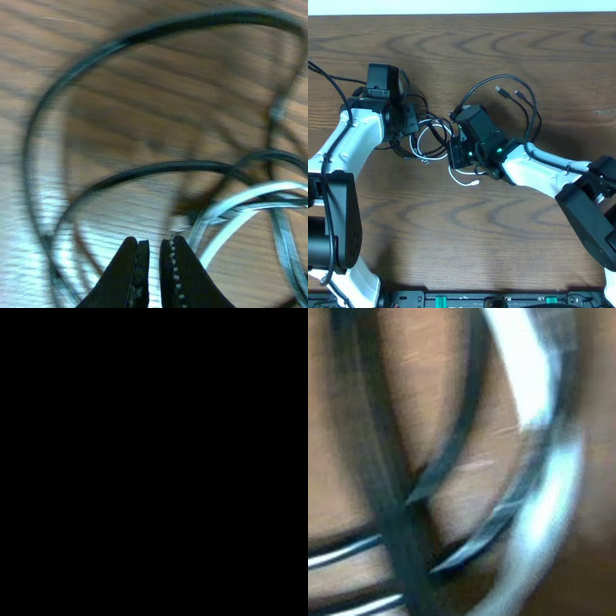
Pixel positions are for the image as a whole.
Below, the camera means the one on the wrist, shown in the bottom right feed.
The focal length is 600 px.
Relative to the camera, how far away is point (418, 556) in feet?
0.365

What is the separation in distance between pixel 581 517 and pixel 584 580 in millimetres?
10

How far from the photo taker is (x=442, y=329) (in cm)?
11.5

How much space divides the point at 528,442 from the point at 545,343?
0.69 inches

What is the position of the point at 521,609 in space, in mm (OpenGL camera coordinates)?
(10, -26, -105)

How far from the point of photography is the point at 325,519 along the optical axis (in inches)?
4.68

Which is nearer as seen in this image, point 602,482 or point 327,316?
point 602,482

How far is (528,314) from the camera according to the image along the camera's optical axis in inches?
4.33

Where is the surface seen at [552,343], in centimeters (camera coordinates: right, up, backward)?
(1.5, 2.1, -10.8)

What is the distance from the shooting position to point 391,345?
0.118 m

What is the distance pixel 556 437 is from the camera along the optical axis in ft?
0.349

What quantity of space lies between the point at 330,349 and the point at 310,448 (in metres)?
0.021

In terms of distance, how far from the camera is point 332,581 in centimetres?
11.7

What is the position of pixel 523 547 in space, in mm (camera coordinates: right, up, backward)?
(10, -15, -106)

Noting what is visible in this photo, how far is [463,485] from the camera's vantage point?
11.0cm

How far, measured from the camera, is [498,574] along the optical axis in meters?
0.107

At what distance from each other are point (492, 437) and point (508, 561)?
0.022 m

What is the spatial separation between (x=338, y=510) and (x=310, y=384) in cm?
2.8

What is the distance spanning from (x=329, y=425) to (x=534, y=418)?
42mm
